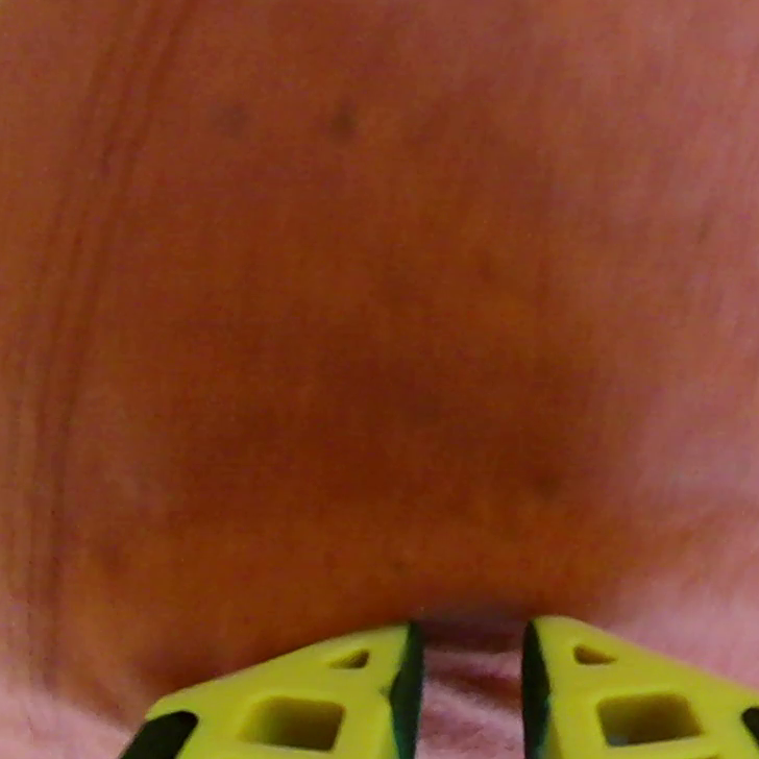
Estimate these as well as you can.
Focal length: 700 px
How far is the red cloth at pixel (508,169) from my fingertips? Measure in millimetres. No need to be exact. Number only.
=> 61
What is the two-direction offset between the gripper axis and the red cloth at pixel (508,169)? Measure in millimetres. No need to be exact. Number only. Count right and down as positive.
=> 13, -58
